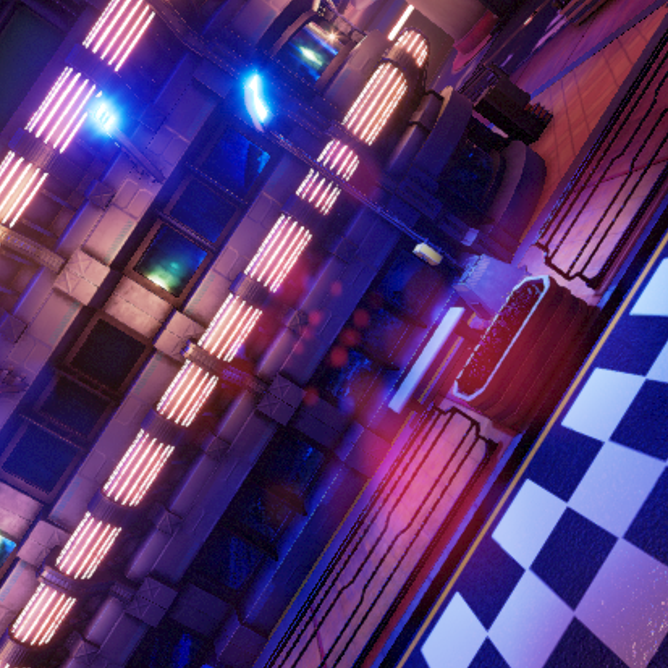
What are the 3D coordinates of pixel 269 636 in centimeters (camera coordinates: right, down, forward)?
(-143, 663, 1132)

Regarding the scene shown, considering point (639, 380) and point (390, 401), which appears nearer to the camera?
point (639, 380)

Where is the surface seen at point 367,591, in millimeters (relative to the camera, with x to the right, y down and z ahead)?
(567, 4371, 8812)

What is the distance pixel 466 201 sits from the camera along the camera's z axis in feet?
38.4

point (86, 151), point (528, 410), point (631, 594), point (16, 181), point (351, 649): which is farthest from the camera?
point (86, 151)

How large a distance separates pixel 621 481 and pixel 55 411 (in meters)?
10.6

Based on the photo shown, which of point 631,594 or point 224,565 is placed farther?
point 224,565

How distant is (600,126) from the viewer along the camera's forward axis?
11.4 m

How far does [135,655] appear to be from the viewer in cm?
1144

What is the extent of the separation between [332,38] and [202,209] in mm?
5531

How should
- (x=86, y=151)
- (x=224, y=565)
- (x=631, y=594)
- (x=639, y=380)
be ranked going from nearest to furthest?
1. (x=631, y=594)
2. (x=639, y=380)
3. (x=86, y=151)
4. (x=224, y=565)

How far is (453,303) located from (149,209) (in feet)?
22.3

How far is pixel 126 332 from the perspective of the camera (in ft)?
36.2

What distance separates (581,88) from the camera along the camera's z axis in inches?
555

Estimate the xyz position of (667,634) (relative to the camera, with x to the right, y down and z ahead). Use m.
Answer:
(2.86, 2.58, 4.50)

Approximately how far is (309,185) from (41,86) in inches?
219

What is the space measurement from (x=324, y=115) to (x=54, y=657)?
1269cm

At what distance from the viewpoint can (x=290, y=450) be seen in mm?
11933

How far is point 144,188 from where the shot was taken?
1041cm

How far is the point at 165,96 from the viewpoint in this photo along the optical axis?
34.0 ft

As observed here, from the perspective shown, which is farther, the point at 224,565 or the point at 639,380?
the point at 224,565

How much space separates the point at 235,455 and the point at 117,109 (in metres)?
7.42

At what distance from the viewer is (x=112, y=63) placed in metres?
9.51
